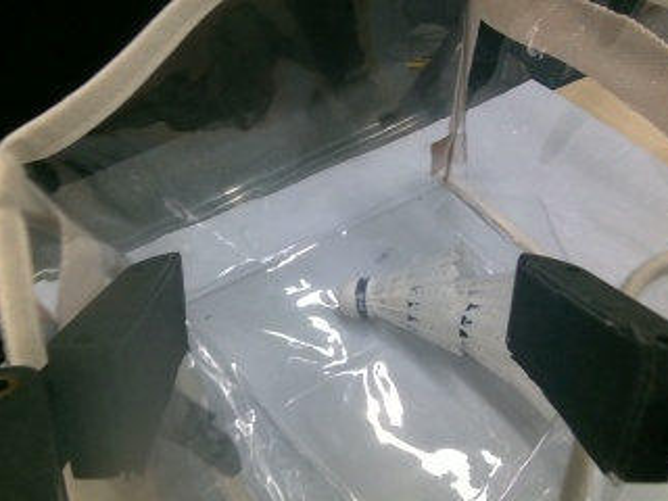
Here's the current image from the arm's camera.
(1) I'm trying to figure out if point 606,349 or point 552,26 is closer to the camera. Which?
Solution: point 606,349
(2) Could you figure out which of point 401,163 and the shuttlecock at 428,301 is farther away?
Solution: point 401,163
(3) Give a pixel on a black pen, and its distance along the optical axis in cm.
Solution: not in view
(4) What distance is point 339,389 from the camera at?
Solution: 26.9 cm
